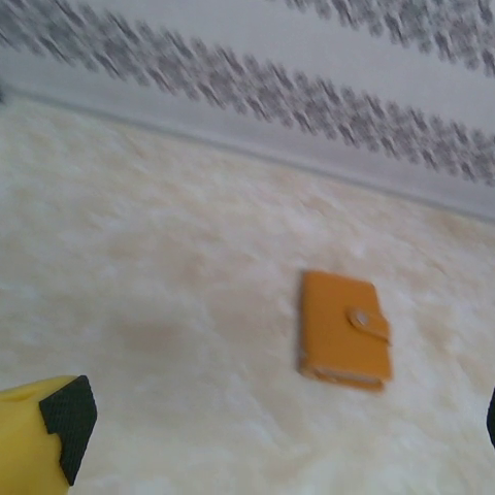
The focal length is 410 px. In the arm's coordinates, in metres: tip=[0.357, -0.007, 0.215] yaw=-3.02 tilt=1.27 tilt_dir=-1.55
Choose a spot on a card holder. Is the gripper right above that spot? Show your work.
Card holder: at (343, 341)
Going straight down, the gripper lands: below the image
Offset right in the image ≈ 0.106 m
Offset up in the image ≈ 0.149 m
Image right, in the arm's axes = (cos(yaw), sin(yaw)) = (cos(-3.02), sin(-3.02)) = (-0.993, -0.121)
Image up, in the arm's axes = (-sin(yaw), cos(yaw)) = (0.121, -0.993)
Move = offset right * image right + offset up * image up = 0.106 * (-0.993, -0.121) + 0.149 * (0.121, -0.993) = (-0.087, -0.161) m
Target = tip + move = (0.357, -0.007) + (-0.087, -0.161) = (0.270, -0.168) m
Distance to move = sqrt((-0.087)^2 + (-0.161)^2) = 0.183 m
Lined up (within 0.02 m)? 0.183 >= 0.02, so no
